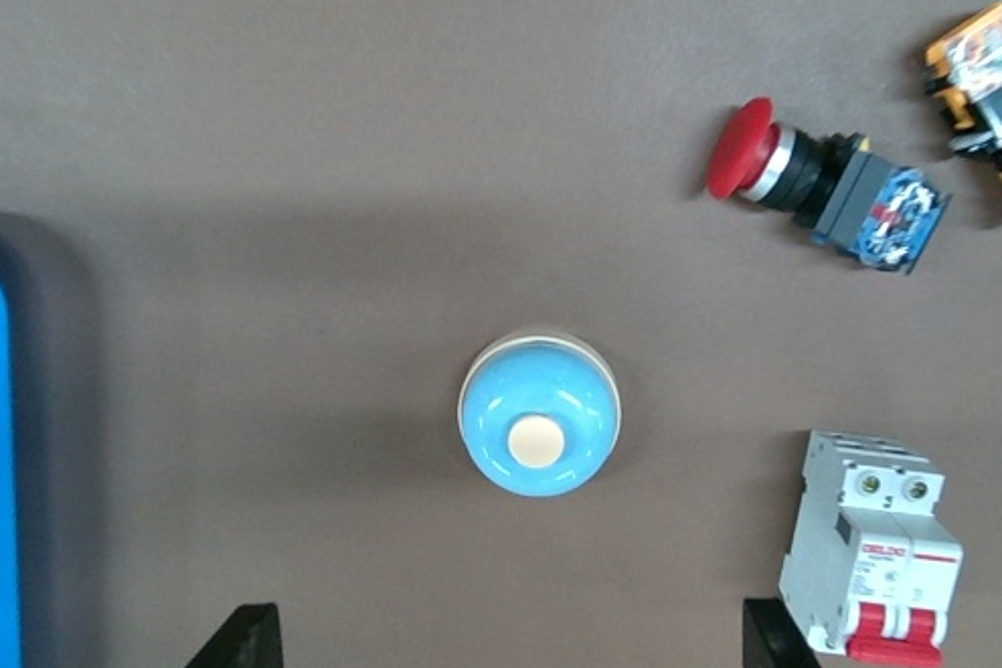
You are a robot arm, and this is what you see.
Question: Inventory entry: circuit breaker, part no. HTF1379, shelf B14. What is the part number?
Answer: The part number is HTF1379.

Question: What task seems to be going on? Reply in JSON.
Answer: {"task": "picking up or sorting small objects, including electrical parts, with a gripper"}

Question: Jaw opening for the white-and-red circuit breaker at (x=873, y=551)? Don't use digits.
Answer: seven centimetres

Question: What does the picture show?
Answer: A round blue object with a cream centre sits on a brownish-grey surface, with a red push-button switch, a white circuit breaker, a partly visible orange-and-black item, a blue edge at the left and two black gripper fingers around it.

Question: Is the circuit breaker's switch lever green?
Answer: No, the circuit breaker's lever is red.

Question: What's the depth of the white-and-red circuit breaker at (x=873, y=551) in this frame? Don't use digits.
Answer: twenty-six centimetres

